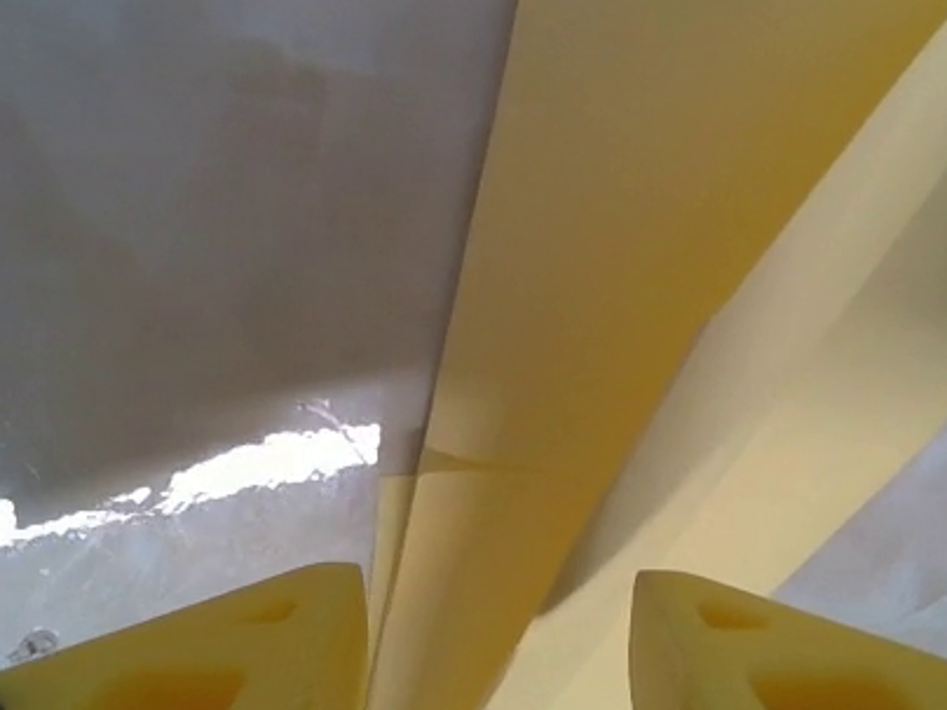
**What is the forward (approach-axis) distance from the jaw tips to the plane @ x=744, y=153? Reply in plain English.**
It's 2.1 in.

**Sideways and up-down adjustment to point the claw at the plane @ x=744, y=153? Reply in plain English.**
Approximately 1.3 in to the right and 1.2 in up.

